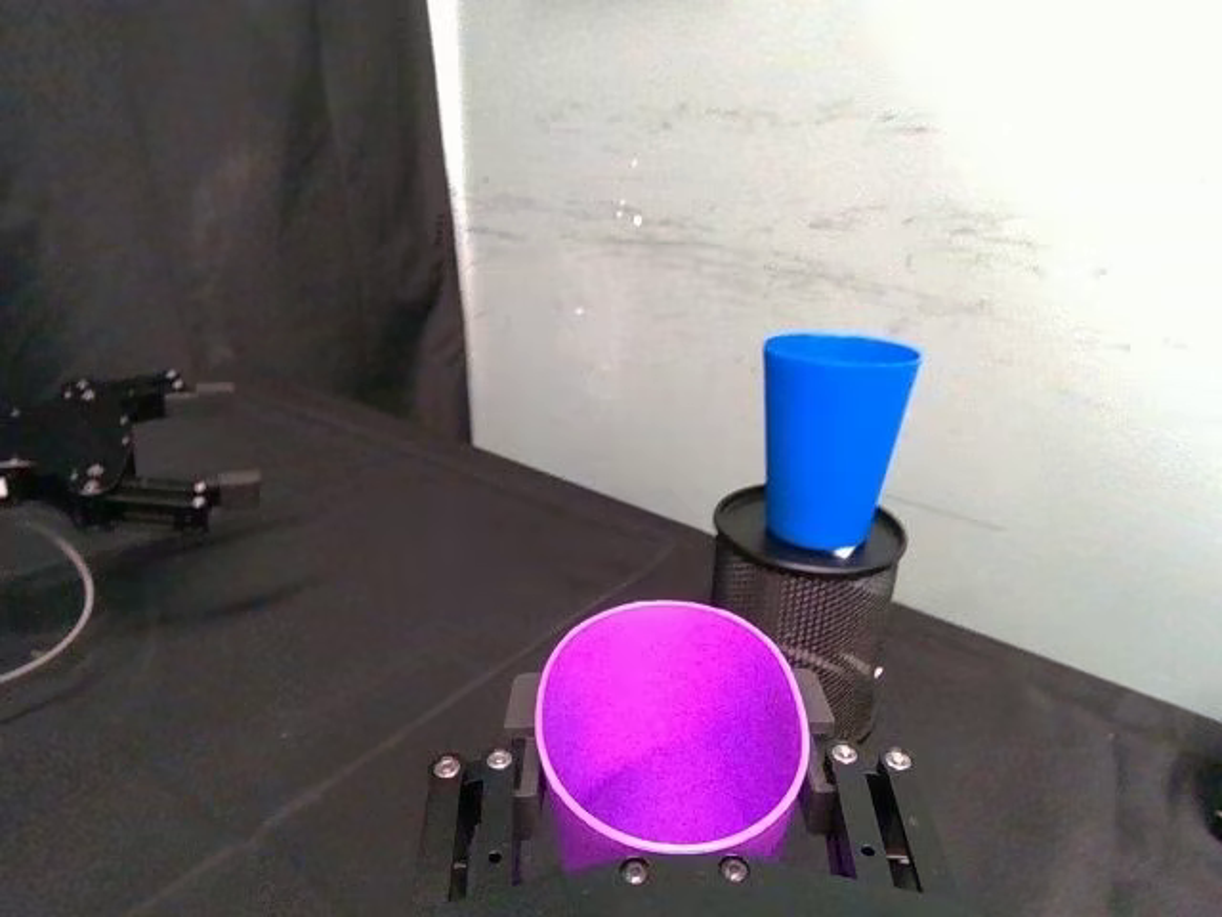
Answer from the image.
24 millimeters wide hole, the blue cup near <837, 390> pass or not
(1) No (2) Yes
(1) No
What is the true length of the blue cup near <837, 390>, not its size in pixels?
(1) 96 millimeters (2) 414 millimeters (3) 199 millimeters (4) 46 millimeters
(1) 96 millimeters
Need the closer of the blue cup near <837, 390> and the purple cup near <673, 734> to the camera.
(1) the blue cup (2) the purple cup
(2) the purple cup
